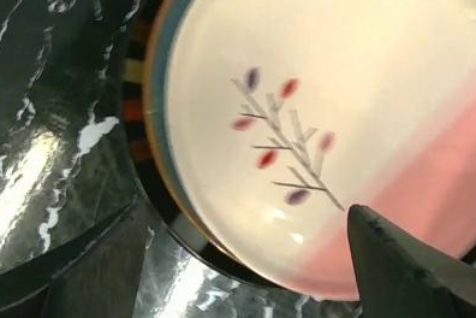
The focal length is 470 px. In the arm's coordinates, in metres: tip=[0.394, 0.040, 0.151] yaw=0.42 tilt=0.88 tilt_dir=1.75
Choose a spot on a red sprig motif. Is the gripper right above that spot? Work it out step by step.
Red sprig motif: pixel (269, 157)
Where the gripper would land: (204, 190)
Gap right in the image ≈ 0.032 m
Gap up in the image ≈ 0.016 m
Image right, in the arm's axes = (cos(yaw), sin(yaw)) = (cos(0.42), sin(0.42)) = (0.913, 0.408)
Image up, in the arm's axes = (-sin(yaw), cos(yaw)) = (-0.408, 0.913)
Move = gap right × image right + gap up × image up = 0.032 × (0.913, 0.408) + 0.016 × (-0.408, 0.913) = (0.023, 0.028) m
Goal = tip + move = (0.394, 0.040) + (0.023, 0.028) = (0.417, 0.068) m
Distance to move = √(0.023² + 0.028²) = 0.036 m
Lined up (within 0.02 m)? 0.036 ≥ 0.02, so no
